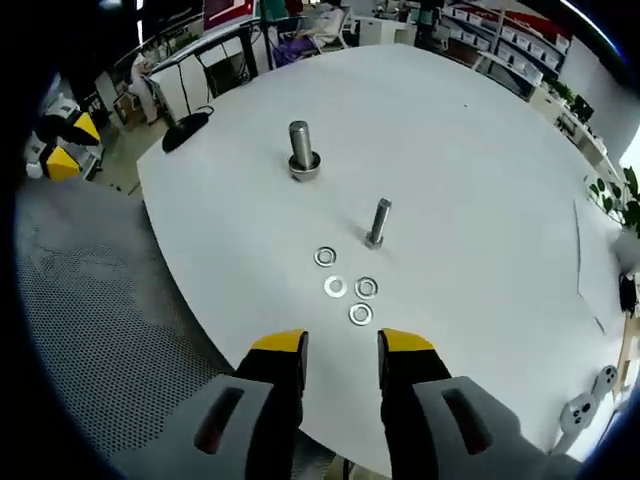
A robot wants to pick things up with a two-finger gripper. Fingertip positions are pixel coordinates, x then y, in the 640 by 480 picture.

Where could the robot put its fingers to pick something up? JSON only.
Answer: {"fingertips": [[352, 212], [405, 236]]}

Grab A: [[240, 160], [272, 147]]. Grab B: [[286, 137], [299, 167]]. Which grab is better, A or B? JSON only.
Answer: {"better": "B", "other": "misses"}

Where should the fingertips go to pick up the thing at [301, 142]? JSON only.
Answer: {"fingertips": [[285, 155], [319, 144]]}

